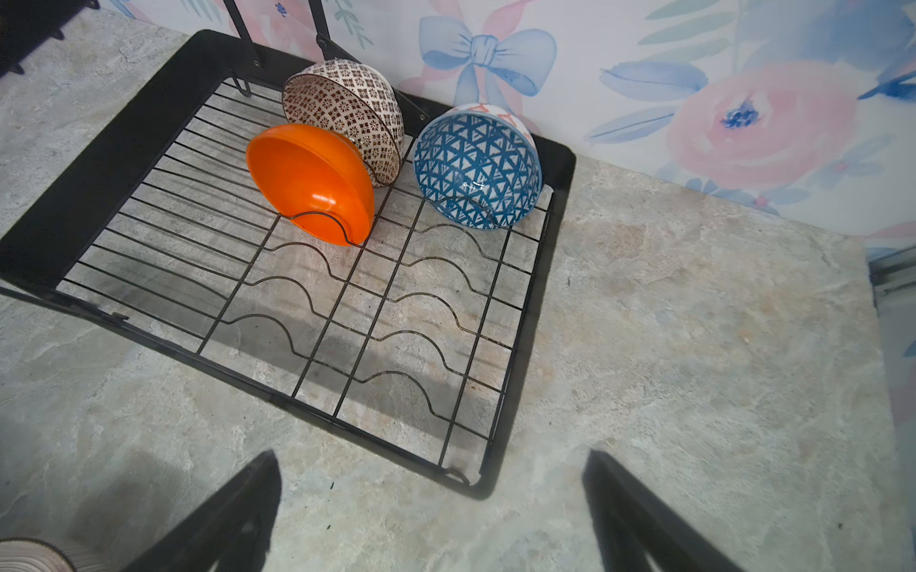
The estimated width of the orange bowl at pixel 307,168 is 4.4 in.
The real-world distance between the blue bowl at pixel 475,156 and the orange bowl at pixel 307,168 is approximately 6.3 in.
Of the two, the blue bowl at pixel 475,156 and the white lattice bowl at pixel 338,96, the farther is the blue bowl.
